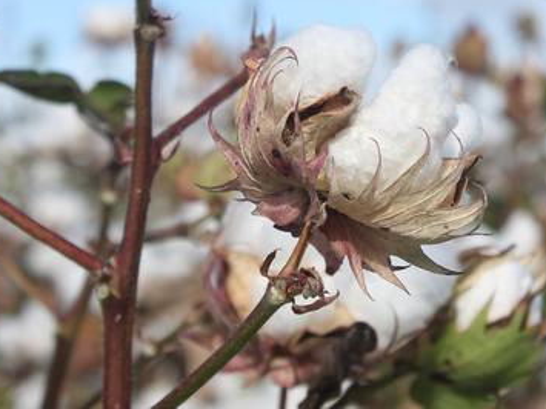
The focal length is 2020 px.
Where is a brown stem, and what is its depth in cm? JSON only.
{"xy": [200, 109], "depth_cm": 53.3}
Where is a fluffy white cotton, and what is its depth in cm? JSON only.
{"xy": [349, 300], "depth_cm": 57.6}
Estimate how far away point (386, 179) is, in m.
0.478
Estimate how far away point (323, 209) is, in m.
0.480
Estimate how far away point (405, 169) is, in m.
0.479
